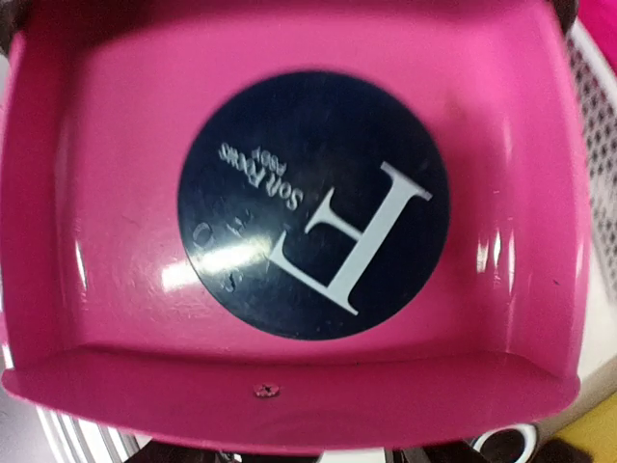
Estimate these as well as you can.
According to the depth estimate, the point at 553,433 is 7.3 inches from the camera.
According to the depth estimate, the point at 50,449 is 7.5 inches from the camera.
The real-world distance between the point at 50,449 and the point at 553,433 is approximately 17.0 inches.
